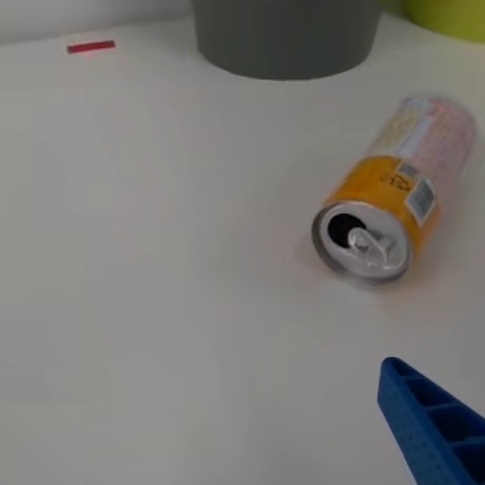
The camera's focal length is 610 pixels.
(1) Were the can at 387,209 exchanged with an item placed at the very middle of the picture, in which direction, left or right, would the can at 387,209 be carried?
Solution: Left
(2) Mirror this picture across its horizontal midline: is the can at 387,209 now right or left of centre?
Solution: Right
